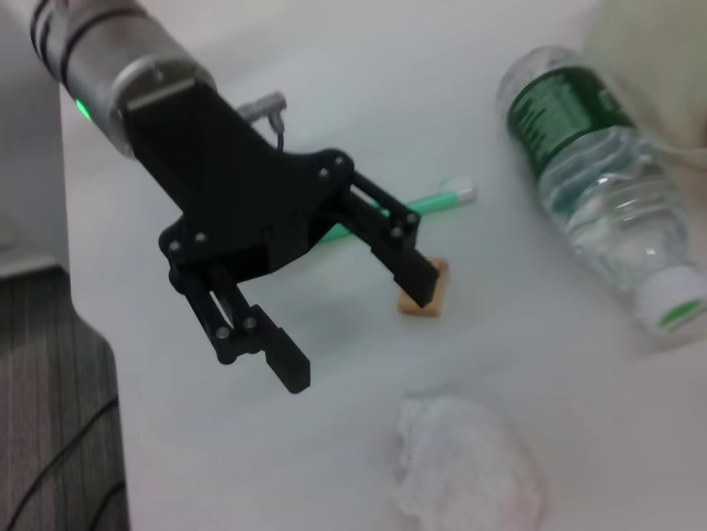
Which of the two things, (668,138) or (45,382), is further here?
(45,382)

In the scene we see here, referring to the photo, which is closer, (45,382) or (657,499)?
(657,499)

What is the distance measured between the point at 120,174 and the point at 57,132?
1.091 feet

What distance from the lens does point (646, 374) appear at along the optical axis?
31.8 cm

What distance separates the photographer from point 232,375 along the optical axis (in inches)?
14.50

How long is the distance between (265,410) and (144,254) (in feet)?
0.506

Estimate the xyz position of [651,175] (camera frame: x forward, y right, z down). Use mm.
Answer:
(320, 138, -43)

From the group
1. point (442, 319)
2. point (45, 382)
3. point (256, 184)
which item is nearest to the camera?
point (256, 184)

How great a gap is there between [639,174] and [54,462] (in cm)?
113.8

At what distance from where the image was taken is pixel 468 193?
40.8 cm

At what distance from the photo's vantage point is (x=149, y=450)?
0.351 meters

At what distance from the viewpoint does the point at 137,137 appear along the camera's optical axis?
273mm

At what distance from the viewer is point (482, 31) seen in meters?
0.507

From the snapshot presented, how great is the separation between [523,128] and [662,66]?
0.100 meters

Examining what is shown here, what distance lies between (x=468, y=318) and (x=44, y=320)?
3.980 feet

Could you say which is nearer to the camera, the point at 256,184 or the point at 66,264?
the point at 256,184

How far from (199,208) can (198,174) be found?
1.6 cm

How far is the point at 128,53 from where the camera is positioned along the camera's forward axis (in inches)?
10.94

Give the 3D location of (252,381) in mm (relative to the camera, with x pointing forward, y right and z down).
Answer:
(363, -59, 62)

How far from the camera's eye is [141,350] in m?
0.394

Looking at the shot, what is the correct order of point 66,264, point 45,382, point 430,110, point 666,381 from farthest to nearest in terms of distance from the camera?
point 45,382 → point 66,264 → point 430,110 → point 666,381

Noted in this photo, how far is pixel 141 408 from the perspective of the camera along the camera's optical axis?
36.9 centimetres

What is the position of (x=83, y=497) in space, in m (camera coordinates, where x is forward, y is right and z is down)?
(1.120, -0.459, 0.382)
